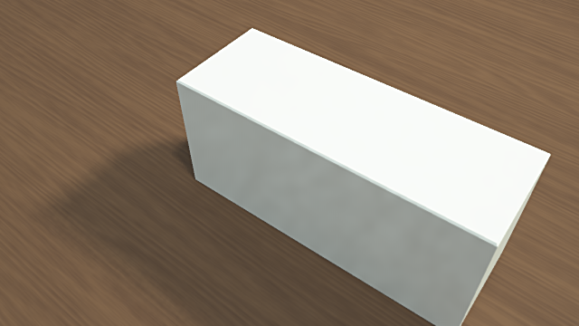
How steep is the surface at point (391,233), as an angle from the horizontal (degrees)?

about 90°

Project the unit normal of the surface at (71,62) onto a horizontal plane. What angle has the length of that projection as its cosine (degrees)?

about 90°

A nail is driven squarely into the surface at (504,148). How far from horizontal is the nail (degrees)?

about 90°

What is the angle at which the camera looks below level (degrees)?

about 46°

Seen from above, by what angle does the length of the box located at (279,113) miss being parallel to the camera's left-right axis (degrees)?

about 37°

